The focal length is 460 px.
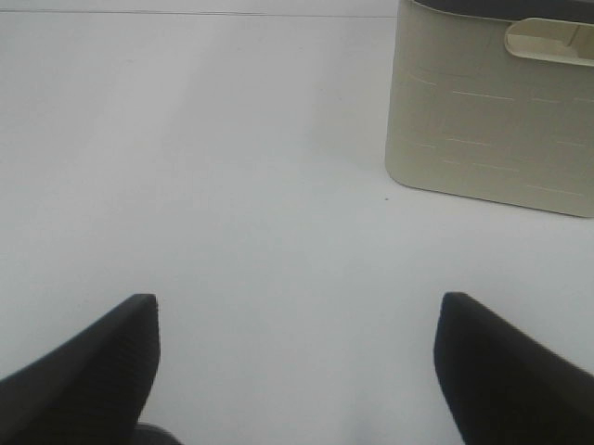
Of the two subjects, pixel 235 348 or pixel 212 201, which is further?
pixel 212 201

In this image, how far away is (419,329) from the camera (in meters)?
0.369

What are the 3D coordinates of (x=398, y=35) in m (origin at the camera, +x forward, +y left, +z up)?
(0.353, -0.077, 0.129)

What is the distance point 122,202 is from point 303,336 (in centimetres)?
22.4

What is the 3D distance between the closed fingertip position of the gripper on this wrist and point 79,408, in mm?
55

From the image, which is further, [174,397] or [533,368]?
[174,397]

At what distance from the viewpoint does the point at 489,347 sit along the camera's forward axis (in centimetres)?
9.3

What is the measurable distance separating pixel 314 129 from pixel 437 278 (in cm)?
21.8

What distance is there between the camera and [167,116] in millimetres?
537

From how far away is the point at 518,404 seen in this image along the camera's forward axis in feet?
0.273

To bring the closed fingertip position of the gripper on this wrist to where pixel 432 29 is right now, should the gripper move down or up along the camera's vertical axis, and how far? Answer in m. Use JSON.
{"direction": "up", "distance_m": 0.154}

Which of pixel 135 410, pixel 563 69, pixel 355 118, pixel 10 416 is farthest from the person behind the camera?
pixel 355 118

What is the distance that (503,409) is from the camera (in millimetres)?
89

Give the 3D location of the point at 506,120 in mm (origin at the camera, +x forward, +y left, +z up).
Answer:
(365, -163, 67)

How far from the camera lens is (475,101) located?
358 mm

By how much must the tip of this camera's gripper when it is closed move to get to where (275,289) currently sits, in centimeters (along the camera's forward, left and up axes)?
(27.3, 1.9, -3.9)

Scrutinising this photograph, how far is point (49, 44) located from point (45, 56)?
0.094ft

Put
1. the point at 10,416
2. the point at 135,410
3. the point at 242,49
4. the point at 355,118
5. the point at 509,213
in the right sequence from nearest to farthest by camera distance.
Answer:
the point at 10,416 < the point at 135,410 < the point at 509,213 < the point at 355,118 < the point at 242,49

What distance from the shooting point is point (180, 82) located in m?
0.578

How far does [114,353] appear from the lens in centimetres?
9.3

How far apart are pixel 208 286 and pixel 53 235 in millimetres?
158

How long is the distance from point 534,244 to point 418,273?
11.2 cm

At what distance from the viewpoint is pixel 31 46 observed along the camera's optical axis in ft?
2.077

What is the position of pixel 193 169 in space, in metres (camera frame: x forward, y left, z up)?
(0.483, 0.108, 0.039)

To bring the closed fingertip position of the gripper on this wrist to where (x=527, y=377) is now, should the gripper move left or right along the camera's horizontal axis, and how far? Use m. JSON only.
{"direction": "right", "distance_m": 0.039}

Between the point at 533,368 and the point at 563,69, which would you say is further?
the point at 563,69

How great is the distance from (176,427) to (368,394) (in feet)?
0.450
